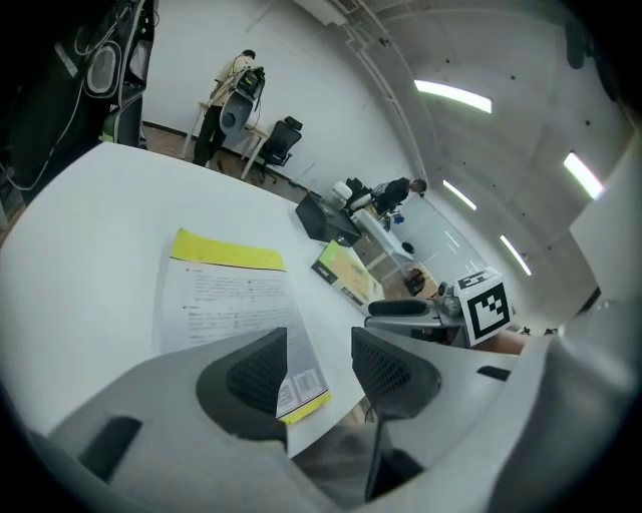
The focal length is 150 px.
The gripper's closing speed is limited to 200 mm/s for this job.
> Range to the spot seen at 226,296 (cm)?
About 18.1 centimetres.
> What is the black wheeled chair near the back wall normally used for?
Sitting on
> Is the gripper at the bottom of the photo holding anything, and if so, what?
It looks close to the printed sheet's edge, but no firm grip is clear
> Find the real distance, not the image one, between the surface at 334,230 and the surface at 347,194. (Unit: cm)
About 12.5 centimetres.
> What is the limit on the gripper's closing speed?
200 mm/s
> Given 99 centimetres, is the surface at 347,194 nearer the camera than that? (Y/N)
Y.
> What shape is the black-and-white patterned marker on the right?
Square
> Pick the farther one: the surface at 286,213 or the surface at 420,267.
The surface at 420,267.
